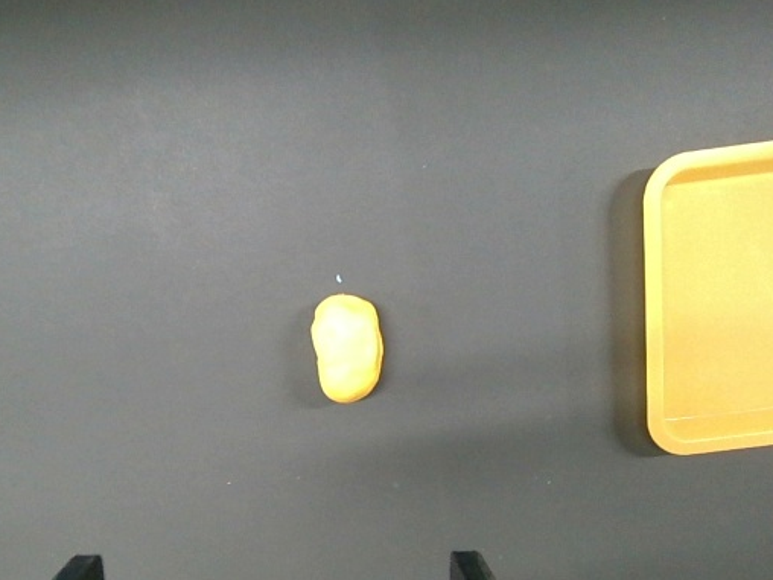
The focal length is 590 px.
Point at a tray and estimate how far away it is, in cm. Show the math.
Pixel: (718, 206)
Opposite edges: (721, 148), (721, 449)
Span in pixels = 449 - 148 = 301 px
Real span ≈ 26.4 cm
Distance = focal length · real span / span in pixels = 590 · 26.4 / 301 = 51.7 cm
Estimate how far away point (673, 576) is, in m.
0.588
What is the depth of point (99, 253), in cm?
52.9
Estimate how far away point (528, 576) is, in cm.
58.9
